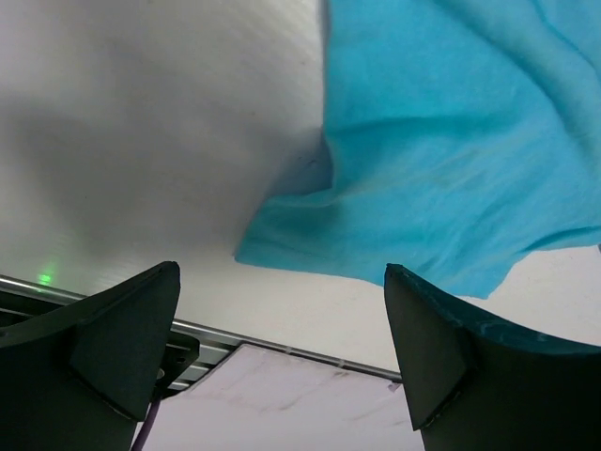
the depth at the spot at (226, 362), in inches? Roughly 10.2 inches
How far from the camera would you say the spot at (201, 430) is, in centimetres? Roughly 35.5 centimetres
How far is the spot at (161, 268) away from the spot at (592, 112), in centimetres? Roughly 18.4 centimetres
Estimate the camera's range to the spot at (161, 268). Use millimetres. Roughly 135 millimetres
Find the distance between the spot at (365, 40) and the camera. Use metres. Roughly 0.122 metres
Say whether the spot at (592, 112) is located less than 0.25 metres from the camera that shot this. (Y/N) Y
